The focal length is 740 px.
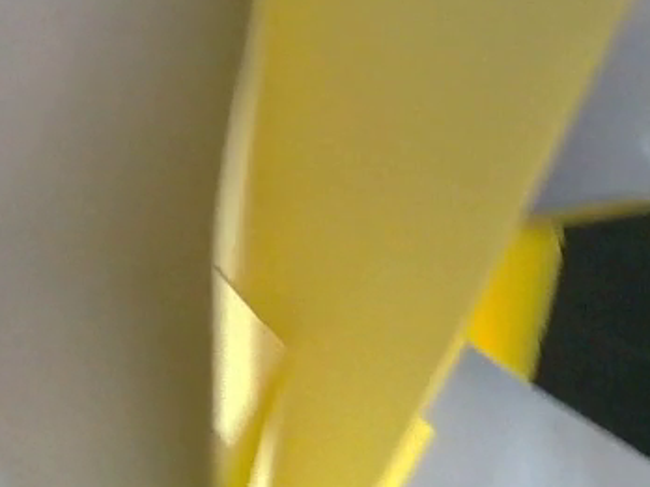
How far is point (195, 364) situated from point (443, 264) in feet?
0.18

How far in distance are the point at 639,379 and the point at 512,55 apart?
0.07 meters

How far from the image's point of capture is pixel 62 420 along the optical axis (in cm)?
12.9

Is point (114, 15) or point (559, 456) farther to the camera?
point (559, 456)

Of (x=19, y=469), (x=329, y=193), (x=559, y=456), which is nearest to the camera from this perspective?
(x=19, y=469)

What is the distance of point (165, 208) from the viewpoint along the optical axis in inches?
5.55

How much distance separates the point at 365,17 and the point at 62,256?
70 millimetres

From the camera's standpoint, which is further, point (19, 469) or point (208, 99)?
point (208, 99)

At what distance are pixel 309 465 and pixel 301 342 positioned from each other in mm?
26

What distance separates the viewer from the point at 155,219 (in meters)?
0.14

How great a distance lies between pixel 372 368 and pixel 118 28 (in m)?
0.08

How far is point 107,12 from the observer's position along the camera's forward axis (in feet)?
0.42

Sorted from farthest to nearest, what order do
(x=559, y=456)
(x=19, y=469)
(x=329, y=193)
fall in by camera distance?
(x=559, y=456) → (x=329, y=193) → (x=19, y=469)

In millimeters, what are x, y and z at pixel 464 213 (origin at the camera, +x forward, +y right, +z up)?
(135, 25, 5)

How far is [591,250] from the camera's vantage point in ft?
0.52

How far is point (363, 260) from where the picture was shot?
0.14 metres

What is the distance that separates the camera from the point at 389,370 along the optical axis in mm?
143

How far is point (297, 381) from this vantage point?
151mm

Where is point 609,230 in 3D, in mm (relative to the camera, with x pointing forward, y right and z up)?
(156, 59, 3)

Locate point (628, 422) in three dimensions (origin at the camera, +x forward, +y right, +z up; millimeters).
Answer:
(158, 64, -38)

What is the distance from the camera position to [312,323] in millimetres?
148

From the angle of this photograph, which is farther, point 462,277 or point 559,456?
point 559,456

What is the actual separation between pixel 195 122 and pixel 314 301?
0.140 ft
